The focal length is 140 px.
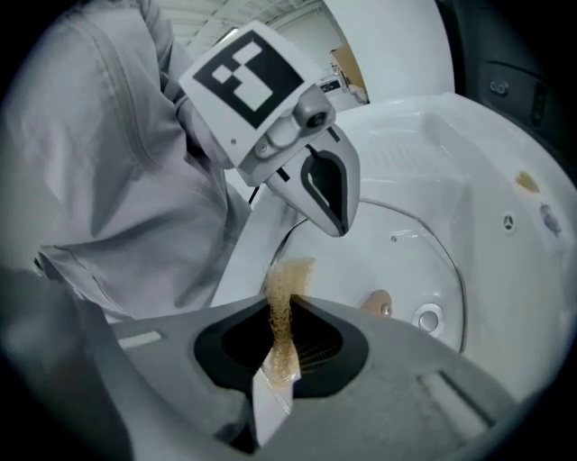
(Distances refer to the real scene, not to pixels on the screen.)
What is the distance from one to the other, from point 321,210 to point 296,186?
0.118 feet

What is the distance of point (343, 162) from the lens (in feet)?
0.400

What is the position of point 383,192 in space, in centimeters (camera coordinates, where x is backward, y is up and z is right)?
(-20.0, 6.1, 16.7)

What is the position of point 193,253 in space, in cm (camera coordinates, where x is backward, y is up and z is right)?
(-18.6, -4.0, -14.3)

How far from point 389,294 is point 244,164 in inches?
11.25

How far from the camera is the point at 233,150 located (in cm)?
7.9

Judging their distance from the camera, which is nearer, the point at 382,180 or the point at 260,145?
the point at 260,145

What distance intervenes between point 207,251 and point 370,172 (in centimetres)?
31.5

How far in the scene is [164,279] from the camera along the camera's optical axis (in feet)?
0.485

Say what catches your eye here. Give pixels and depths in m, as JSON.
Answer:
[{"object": "sponge", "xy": [287, 279], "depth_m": 0.113}, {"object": "lid", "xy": [406, 261], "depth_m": 0.197}]

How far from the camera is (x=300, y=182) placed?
0.125m

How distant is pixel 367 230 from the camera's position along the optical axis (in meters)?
0.229

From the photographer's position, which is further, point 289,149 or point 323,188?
point 323,188

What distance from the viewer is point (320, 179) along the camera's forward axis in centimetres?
15.5

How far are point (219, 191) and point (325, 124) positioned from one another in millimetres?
204

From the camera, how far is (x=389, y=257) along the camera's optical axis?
0.699 ft

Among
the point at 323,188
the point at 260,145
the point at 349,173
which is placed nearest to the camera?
the point at 260,145

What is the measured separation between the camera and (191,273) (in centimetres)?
18.2
